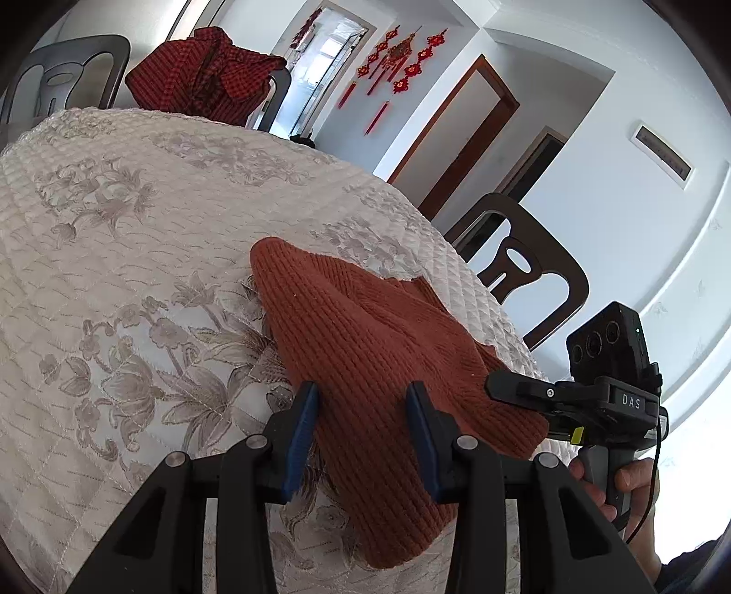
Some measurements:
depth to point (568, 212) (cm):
106.2
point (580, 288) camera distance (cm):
49.5
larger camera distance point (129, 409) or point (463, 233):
point (463, 233)
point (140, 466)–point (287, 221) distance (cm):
24.3
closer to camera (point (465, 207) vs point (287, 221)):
point (287, 221)
